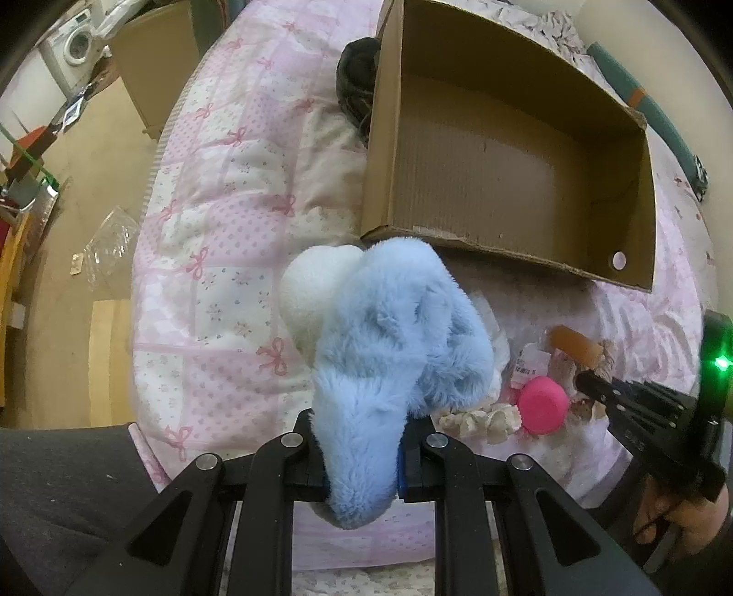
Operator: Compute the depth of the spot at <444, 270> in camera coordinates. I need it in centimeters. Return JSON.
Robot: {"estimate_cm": 7.9}
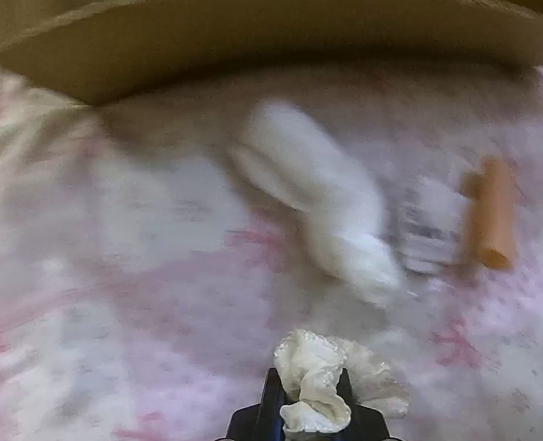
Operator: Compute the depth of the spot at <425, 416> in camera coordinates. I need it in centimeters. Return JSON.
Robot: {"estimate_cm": 9.7}
